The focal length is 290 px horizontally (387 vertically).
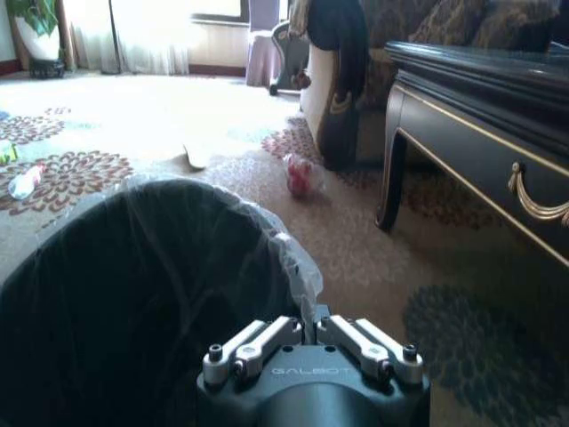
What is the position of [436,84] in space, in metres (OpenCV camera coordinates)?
(0.408, -0.282, 0.803)

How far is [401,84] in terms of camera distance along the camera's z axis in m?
0.987

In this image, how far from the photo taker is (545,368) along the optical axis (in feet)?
2.308

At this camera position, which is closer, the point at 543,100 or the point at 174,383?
the point at 174,383

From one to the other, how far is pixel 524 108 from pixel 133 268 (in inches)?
25.61

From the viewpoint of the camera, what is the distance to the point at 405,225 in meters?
1.180

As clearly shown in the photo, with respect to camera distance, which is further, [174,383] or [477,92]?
[477,92]

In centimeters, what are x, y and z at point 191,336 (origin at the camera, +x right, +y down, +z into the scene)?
(-8.7, 7.8, 25.7)

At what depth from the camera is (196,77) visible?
11.606 feet

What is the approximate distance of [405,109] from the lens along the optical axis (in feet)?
3.128

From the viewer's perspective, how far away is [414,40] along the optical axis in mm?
1785

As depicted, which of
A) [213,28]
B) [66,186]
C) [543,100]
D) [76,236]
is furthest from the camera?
[213,28]

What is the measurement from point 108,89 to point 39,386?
3172mm

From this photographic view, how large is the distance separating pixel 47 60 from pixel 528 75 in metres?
3.899

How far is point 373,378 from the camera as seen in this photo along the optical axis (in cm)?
12.8

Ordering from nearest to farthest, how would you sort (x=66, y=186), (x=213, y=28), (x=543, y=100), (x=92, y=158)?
(x=543, y=100) < (x=66, y=186) < (x=92, y=158) < (x=213, y=28)

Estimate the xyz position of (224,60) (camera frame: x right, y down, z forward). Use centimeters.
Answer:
(-83.7, -154.8, 374.1)

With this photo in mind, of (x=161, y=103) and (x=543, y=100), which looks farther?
(x=161, y=103)

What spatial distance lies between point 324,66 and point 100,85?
2.515 m

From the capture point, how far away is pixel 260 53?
126.87 inches

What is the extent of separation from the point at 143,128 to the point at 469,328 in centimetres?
196.9

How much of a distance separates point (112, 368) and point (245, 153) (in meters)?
1.494

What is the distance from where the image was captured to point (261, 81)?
3310 millimetres
